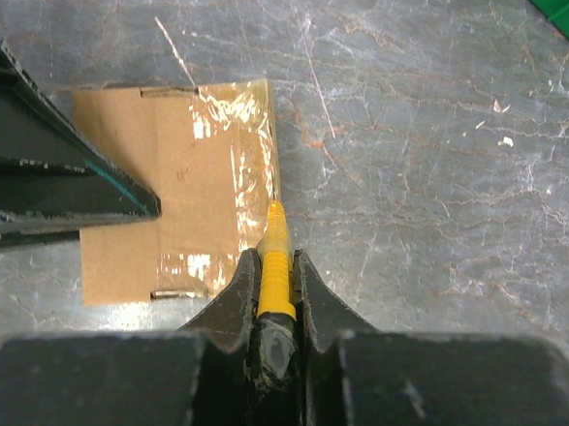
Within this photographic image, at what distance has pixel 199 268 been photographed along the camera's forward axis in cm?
19.4

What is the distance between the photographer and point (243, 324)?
0.08 metres

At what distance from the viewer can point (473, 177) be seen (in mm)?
262

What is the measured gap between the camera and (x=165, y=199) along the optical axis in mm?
195

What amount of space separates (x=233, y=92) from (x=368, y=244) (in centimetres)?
13.4

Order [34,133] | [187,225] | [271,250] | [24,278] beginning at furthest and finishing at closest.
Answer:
[24,278] → [187,225] → [34,133] → [271,250]

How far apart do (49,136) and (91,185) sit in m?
0.03

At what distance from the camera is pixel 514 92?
263 mm

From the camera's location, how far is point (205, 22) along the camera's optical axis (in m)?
0.25

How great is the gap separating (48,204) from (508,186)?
276 millimetres

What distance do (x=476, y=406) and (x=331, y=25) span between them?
269mm

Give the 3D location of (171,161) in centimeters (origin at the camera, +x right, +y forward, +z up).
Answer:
(-5.9, 19.6, 2.7)

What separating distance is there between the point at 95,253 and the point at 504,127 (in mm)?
272

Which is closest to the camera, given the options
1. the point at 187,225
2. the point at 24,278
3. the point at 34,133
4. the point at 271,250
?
the point at 271,250

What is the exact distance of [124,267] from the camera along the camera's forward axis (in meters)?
0.19

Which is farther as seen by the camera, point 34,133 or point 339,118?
point 339,118

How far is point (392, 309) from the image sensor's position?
10.25 inches

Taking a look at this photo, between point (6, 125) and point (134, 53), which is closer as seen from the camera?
point (6, 125)

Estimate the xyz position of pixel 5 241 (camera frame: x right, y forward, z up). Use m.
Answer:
(-0.138, 0.185, -0.014)

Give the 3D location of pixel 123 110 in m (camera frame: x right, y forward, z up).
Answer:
(-0.085, 0.199, 0.054)

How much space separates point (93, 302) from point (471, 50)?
285mm

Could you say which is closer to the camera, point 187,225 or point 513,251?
point 187,225

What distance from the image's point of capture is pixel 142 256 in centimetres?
19.2
